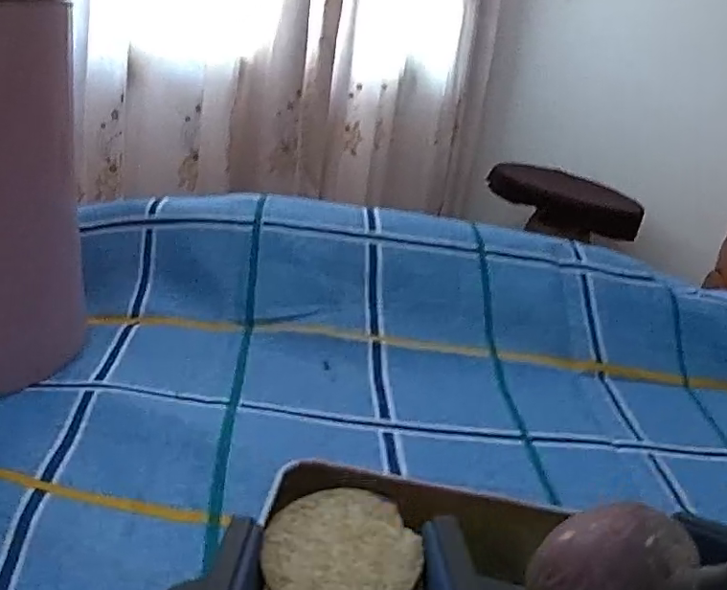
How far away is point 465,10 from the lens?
2046 millimetres

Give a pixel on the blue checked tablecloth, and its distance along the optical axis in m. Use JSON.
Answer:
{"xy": [358, 345], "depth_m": 0.354}

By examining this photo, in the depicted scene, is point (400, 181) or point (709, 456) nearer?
point (709, 456)

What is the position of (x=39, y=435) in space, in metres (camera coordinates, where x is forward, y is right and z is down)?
(0.241, -0.153, 0.062)

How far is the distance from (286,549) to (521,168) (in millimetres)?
2286

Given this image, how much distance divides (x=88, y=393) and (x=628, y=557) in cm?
26.1

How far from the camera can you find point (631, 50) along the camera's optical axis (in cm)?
216.1

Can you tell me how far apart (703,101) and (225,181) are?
1985 mm

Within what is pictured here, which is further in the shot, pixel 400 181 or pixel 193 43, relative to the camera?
pixel 400 181

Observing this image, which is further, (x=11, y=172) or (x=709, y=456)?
(x=709, y=456)

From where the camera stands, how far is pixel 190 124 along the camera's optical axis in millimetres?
1143

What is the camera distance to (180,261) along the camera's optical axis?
0.381m

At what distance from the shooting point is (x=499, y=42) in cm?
241.7

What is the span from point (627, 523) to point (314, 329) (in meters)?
0.258

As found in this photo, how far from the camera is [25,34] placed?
228mm

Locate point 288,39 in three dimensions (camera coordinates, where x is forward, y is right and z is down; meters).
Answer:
(1.268, -0.166, -0.600)

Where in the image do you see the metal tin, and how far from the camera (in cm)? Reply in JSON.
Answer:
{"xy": [492, 503], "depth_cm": 18.8}

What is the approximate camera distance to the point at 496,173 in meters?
2.083

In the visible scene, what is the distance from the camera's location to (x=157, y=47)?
3.428 feet
